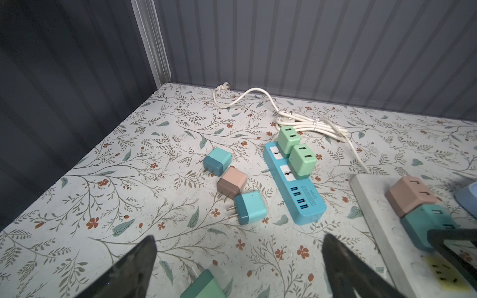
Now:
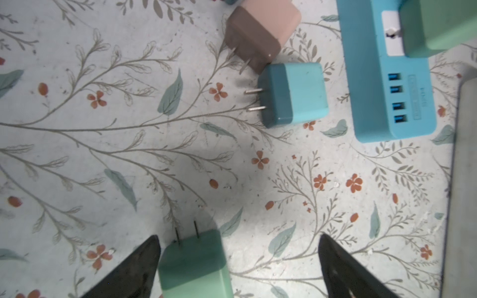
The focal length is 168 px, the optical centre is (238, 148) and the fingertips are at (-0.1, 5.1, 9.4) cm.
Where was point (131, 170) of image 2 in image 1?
[172, 259]
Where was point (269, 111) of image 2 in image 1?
[239, 216]
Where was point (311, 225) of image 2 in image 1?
[280, 286]
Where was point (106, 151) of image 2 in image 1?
[161, 250]
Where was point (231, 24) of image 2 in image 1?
[218, 184]
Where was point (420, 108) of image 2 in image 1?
[313, 199]
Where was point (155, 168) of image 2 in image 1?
[184, 257]
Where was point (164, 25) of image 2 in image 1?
[192, 190]
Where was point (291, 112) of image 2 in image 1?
[247, 214]
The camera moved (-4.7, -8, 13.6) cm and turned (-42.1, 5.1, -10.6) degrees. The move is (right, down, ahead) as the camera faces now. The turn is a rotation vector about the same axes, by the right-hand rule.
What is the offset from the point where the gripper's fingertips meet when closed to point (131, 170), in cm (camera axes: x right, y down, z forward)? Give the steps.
Match in image 1: (172, 259)
Lens distortion: small, but non-square pixels can throw off triangulation
Estimated depth ≈ 12.3 cm
Right of the camera = (x - centre x) · depth / focal length = (131 - 238) · 12.3 / 168 = -7.8 cm
Down from the camera = (y - centre y) · depth / focal length = (170 - 148) · 12.3 / 168 = 1.6 cm
Offset = (right, down, depth) - fingertips = (-7.8, 1.6, 12.3) - (-0.1, 5.1, 9.4) = (-7.7, -3.5, 2.9) cm
Would the fingertips close on that exact spot? no
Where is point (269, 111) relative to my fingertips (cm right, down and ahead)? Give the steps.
Match in image 1: (239, 216)
Lens distortion: small
Corrected for the turn = (239, 216) rotated by (42.1, -5.1, 10.6) degrees = (223, 85)
Disparity in x = 223 - 269 = -46 px
Pixels from centre = 223 - 238 = -15 px
Depth = (focal length · move right - pixels from centre · move ahead) / disparity = (168 · (-4.7) - (-15) · 13.6) / (-46) = (-789.6 - (-204)) / (-46) = -585.6 / (-46) = 12.7 cm
Right of the camera ≈ 2.4 cm
Down from the camera ≈ -2.6 cm
Offset = (right, down, depth) - fingertips = (2.4, -2.6, 12.7) - (-0.1, 5.1, 9.4) = (2.5, -7.7, 3.3) cm
Would the fingertips close on that exact spot? no
